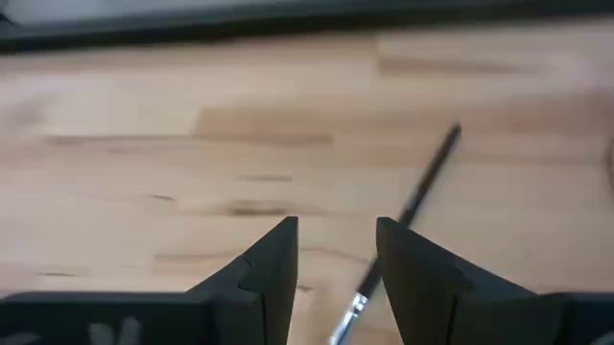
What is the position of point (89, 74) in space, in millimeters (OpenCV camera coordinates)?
(-185, -85, 262)

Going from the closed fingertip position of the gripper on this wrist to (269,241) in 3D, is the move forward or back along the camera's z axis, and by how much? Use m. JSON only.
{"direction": "back", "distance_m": 0.025}

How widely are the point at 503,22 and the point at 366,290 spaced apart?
0.200m

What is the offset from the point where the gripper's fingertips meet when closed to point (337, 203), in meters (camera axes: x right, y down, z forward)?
(0.005, -0.003, 0.053)

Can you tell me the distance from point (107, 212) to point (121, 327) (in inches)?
6.90

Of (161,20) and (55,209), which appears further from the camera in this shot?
(161,20)

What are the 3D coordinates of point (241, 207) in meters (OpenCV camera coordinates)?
(-0.036, 0.018, 0.170)

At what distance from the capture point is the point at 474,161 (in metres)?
0.163

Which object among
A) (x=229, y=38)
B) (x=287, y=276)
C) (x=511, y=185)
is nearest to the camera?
(x=287, y=276)

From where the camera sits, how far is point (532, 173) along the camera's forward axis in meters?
0.154

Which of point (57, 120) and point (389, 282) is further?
point (57, 120)

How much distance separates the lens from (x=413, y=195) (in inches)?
6.22

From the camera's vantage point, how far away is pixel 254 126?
200 mm

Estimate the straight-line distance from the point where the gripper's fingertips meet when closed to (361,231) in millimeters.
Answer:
47

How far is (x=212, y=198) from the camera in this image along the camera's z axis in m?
0.176

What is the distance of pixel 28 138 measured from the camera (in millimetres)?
232

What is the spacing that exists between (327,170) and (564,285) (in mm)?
116

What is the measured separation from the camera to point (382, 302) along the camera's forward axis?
0.441ft

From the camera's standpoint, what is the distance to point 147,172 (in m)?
0.194

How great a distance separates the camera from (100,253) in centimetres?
16.9

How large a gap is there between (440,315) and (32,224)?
0.758ft

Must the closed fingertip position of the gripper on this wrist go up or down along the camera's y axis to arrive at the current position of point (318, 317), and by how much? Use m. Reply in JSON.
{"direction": "down", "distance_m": 0.044}

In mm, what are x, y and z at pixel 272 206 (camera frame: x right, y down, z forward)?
(-19, 18, 167)

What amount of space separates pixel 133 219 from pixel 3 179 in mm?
118

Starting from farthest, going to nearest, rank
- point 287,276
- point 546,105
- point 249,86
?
point 249,86 → point 546,105 → point 287,276

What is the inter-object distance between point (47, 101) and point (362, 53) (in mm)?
255

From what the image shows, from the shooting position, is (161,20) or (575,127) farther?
(161,20)
